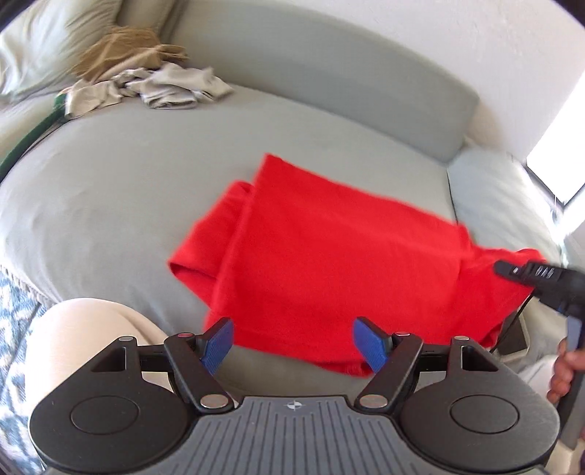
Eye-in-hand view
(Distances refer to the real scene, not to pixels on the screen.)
The estimated distance from point (411, 186) to point (113, 129) is fifty-five centimetres.
The estimated distance from point (201, 173) to point (151, 360) is twenty-nine centimetres.
The estimated distance from point (73, 246) to point (113, 225) is five centimetres.
The depth of point (201, 173) is thirty-two centimetres.
